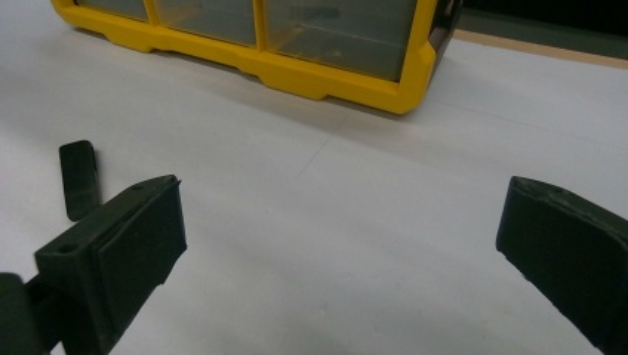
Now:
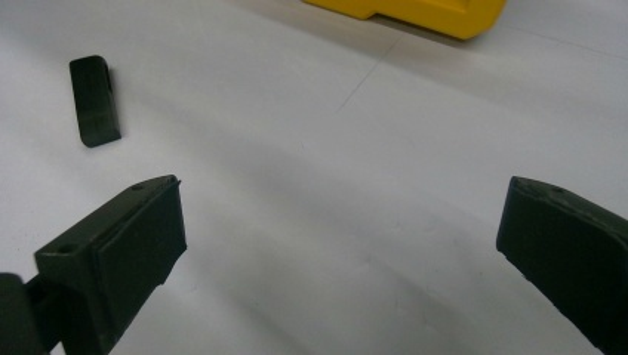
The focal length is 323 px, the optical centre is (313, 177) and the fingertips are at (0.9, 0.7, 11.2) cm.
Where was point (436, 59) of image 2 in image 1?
[379, 131]
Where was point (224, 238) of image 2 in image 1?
[197, 296]
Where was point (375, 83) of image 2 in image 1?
[328, 153]
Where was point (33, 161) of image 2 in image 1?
[19, 238]
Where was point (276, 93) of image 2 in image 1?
[242, 166]
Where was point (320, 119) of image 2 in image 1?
[281, 186]
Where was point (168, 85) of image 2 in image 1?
[148, 163]
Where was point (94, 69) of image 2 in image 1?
[82, 152]
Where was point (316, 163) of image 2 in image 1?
[278, 224]
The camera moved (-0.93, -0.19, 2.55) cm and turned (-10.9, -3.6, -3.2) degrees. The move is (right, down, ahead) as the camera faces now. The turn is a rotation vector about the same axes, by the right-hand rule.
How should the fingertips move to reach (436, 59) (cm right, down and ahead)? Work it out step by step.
Match in image 1: (379, 131)
Lens distortion: small
Corrected for the turn = (379, 131) rotated by (10.9, 3.6, 3.2) degrees = (409, 69)
Shift in x = 409 - 436 = -27 px
Pixels from centre = 409 - 313 = 96 px
Depth = (focal length × move right - pixels from centre × move ahead) / shift = (323 × (-0.93) - 96 × 2.55) / (-27) = (-300.39 - 244.8) / (-27) = -545.19 / (-27) = 20.2 cm
Right of the camera = (x - centre x) × depth / focal length = (436 - 313) × 20.2 / 323 = 7.7 cm
Down from the camera = (y - centre y) × depth / focal length = (59 - 177) × 20.2 / 323 = -7.4 cm
Offset = (right, down, depth) - fingertips = (7.7, -7.4, 20.2) - (0.9, 0.7, 11.2) = (6.8, -8.1, 9.0) cm
Between the fingers? no
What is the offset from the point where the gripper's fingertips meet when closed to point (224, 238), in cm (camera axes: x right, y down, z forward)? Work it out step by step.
Match in image 1: (197, 296)
Lens distortion: small
Corrected for the turn = (197, 296) rotated by (10.9, 3.6, 3.2) degrees = (220, 223)
Shift in y = 223 - 238 = -15 px
Pixels from centre = 223 - 177 = 46 px
Depth = (focal length × move down - pixels from centre × move ahead) / shift = (323 × (-0.19) - 46 × 2.55) / (-15) = (-61.37 - 117.3) / (-15) = -178.67 / (-15) = 11.9 cm
Right of the camera = (x - centre x) × depth / focal length = (224 - 313) × 11.9 / 323 = -3.3 cm
Down from the camera = (y - centre y) × depth / focal length = (238 - 177) × 11.9 / 323 = 2.2 cm
Offset = (right, down, depth) - fingertips = (-3.3, 2.2, 11.9) - (0.9, 0.7, 11.2) = (-4.2, 1.5, 0.7) cm
Between the fingers? maybe
